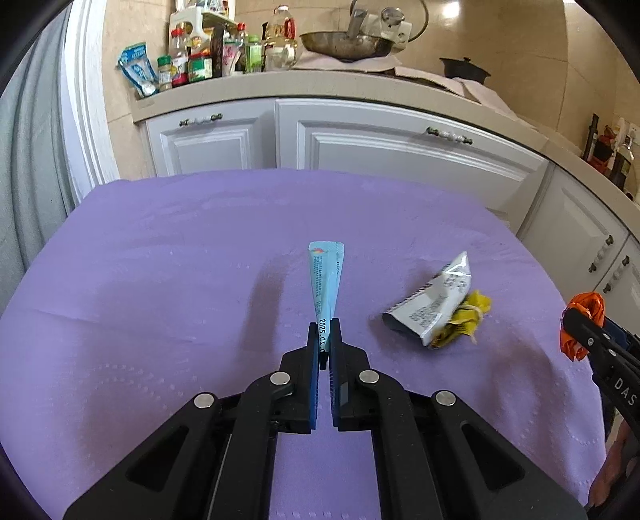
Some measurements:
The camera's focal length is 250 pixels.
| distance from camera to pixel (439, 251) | 10 inches |
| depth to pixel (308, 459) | 4 inches |
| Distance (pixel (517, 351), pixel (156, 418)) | 11 inches |
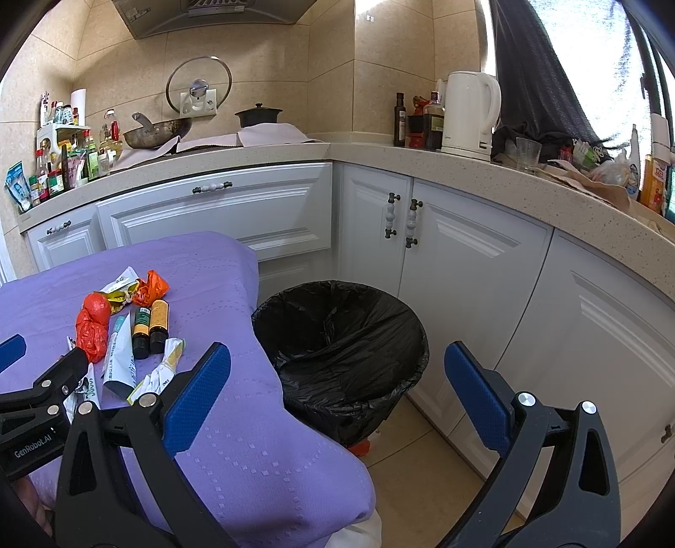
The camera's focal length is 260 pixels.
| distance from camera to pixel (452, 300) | 21 inches |
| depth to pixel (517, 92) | 25 inches |
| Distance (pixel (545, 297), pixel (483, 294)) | 5 inches |
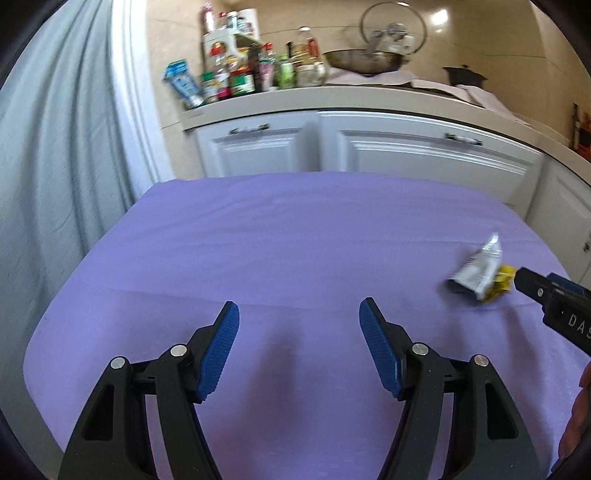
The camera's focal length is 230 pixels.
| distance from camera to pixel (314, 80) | 23 inches |
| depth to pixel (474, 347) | 5 inches |
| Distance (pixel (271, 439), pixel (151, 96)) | 28 inches |
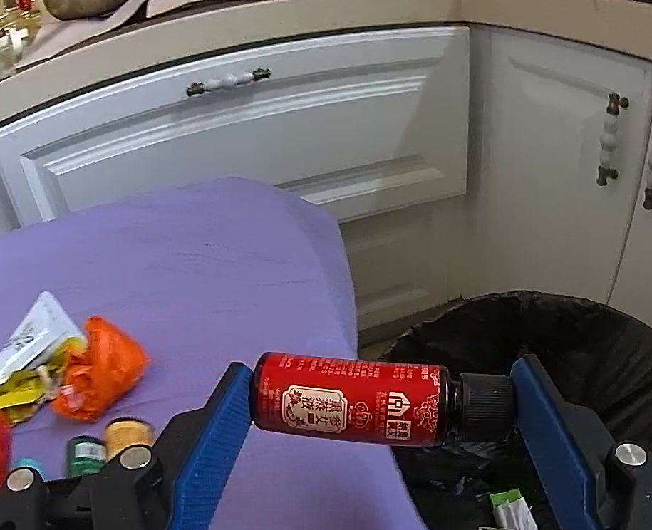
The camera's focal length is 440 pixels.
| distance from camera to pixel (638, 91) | 15 inches |
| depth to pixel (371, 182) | 28 inches |
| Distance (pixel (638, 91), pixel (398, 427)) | 19 inches |
